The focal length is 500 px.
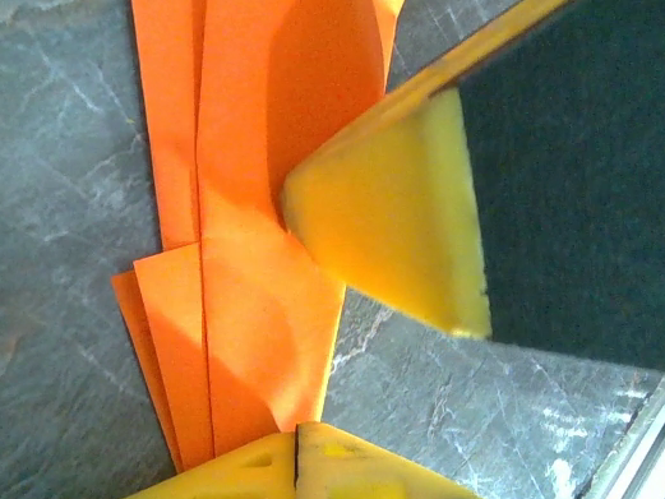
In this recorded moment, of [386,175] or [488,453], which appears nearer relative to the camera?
[386,175]

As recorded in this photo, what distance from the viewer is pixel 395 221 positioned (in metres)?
0.07

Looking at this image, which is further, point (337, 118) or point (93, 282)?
point (337, 118)

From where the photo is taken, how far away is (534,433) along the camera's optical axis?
156 millimetres

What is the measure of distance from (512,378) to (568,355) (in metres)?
0.08

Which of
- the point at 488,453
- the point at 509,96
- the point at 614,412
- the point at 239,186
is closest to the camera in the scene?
the point at 509,96

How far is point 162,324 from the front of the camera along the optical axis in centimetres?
7.7

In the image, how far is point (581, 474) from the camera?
0.579ft

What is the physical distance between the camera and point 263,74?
3.51 inches

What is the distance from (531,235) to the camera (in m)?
0.06

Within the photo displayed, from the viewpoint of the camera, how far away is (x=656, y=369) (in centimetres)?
6.7

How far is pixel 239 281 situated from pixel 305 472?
3.3 cm

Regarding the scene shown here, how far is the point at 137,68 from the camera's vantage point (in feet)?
0.25

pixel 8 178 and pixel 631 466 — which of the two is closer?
pixel 8 178

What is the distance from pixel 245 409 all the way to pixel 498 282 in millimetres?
47

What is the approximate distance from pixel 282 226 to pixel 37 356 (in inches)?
1.75

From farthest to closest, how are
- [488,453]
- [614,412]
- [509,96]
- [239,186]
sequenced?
[614,412] > [488,453] > [239,186] > [509,96]

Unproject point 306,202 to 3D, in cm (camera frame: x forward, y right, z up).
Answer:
(8.4, -0.4, 0.8)

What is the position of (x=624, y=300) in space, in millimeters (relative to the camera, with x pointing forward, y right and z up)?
(65, 36, -6)

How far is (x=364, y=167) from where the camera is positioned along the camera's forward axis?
7.2cm

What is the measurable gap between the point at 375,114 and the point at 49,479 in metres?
0.07

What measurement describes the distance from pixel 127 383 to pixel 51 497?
0.059ft

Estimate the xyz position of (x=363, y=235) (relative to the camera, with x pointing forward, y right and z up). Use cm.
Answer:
(7.8, 0.5, 0.2)
